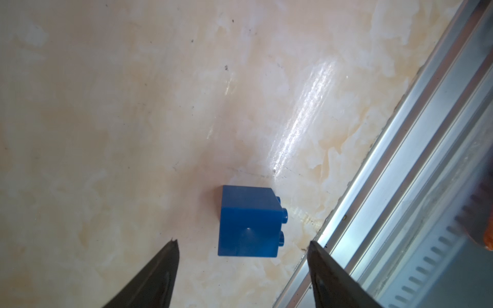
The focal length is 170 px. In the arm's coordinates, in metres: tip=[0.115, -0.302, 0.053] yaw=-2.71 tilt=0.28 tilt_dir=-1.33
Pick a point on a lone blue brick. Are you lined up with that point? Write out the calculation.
Lone blue brick: pixel (248, 221)
Going straight down, the gripper lands at: (240, 234)
Offset right in the picture ≈ 0.005 m
Offset up in the picture ≈ 0.008 m
Picture right, in the arm's axes = (cos(yaw), sin(yaw)) = (cos(-2.71), sin(-2.71)) = (-0.908, -0.418)
Picture up, in the arm's axes = (-sin(yaw), cos(yaw)) = (0.418, -0.908)
Move = offset right × picture right + offset up × picture up = 0.005 × (-0.908, -0.418) + 0.008 × (0.418, -0.908) = (-0.001, -0.009) m
New position = tip + move = (0.115, -0.302) + (-0.001, -0.009) = (0.114, -0.311) m
Distance to move = √((-0.001)² + (-0.009)²) = 0.009 m
Lined up (within 0.02 m)? 0.009 < 0.02, so yes
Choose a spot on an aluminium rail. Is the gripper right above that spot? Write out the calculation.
Aluminium rail: pixel (400, 186)
Going straight down, the gripper lands at: (240, 234)
Offset right in the picture ≈ 0.136 m
Offset up in the picture ≈ 0.012 m
Picture right, in the arm's axes = (cos(yaw), sin(yaw)) = (cos(-2.71), sin(-2.71)) = (-0.908, -0.418)
Picture up, in the arm's axes = (-sin(yaw), cos(yaw)) = (0.418, -0.908)
Move = offset right × picture right + offset up × picture up = 0.136 × (-0.908, -0.418) + 0.012 × (0.418, -0.908) = (-0.118, -0.068) m
New position = tip + move = (0.115, -0.302) + (-0.118, -0.068) = (-0.003, -0.370) m
Distance to move = √((-0.118)² + (-0.068)²) = 0.136 m
Lined up (within 0.02 m)? 0.136 ≥ 0.02, so no
